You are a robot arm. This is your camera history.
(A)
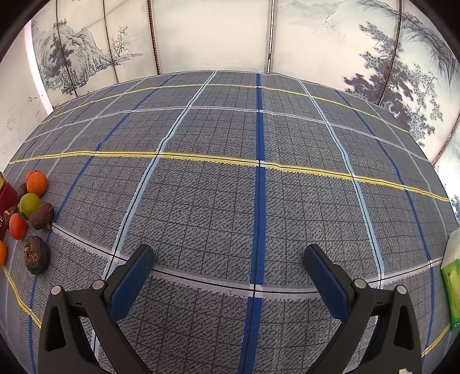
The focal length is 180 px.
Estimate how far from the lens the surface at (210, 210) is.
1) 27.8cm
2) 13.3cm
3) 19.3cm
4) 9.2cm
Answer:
2
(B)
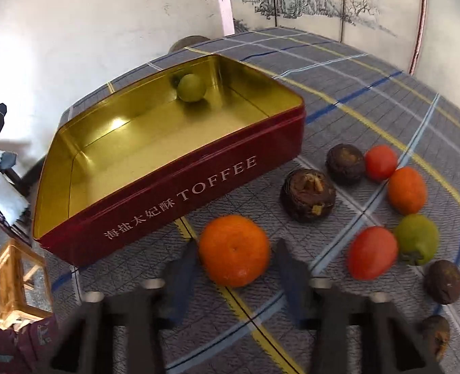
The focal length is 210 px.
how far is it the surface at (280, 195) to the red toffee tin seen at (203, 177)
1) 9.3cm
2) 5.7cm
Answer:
2
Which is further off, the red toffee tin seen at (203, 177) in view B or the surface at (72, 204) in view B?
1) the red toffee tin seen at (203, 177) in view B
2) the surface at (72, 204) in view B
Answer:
2
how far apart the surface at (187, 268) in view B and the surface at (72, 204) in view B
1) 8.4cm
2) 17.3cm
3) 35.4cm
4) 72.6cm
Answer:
2
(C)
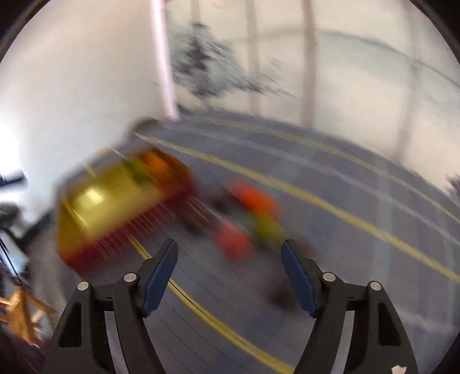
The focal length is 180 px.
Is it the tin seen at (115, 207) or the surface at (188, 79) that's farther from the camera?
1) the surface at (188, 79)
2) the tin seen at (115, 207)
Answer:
1
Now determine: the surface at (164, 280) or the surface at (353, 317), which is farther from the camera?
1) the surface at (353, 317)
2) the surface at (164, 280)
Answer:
1
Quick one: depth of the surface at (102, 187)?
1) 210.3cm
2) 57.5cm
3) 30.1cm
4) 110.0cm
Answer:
3
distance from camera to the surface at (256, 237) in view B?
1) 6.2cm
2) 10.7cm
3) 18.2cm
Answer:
2
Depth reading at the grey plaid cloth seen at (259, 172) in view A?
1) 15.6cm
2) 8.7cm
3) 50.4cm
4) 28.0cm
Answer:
1
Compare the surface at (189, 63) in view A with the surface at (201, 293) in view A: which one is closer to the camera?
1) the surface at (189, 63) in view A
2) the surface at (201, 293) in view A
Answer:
2
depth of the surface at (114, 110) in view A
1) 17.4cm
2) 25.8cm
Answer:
2
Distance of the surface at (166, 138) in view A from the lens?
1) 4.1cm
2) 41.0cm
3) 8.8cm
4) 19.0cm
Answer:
4
